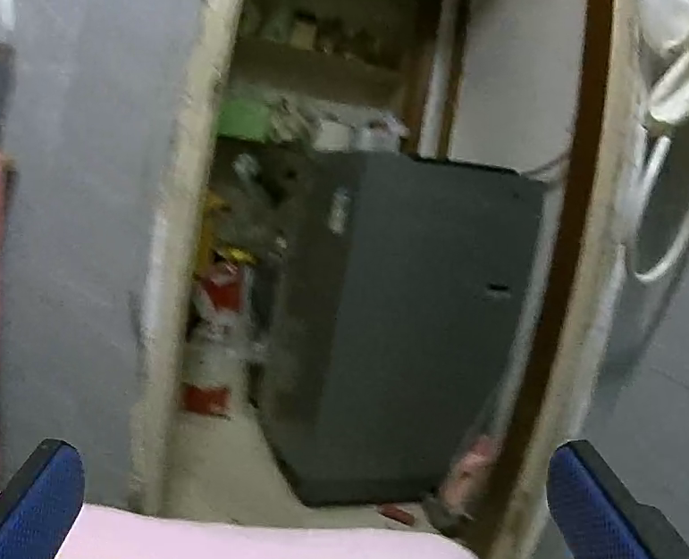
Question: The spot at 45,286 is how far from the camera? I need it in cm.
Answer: 65.1 cm

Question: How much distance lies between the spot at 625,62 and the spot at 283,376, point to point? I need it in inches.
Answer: 44.5 in

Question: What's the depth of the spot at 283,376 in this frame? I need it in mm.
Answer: 1466 mm

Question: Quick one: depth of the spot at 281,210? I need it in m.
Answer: 1.718 m

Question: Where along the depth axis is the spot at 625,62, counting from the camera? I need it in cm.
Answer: 86.0 cm

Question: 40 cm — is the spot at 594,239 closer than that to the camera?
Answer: nope

